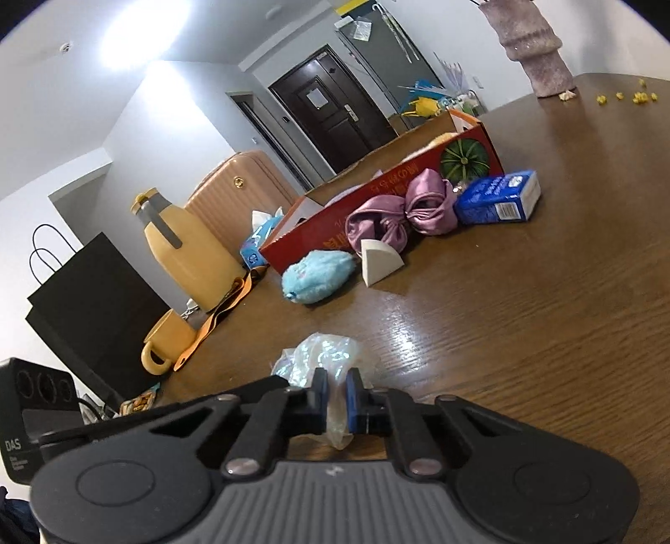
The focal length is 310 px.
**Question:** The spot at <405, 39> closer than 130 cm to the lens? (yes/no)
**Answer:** no

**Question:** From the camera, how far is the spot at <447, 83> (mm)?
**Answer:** Roughly 2107 mm from the viewpoint.

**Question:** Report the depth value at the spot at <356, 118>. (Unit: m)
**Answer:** About 4.17 m.

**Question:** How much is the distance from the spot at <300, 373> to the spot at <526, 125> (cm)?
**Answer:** About 51 cm, straight-line.

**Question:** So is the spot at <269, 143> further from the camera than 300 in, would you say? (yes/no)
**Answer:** no

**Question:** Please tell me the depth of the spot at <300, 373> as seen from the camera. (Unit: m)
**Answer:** 0.15 m.

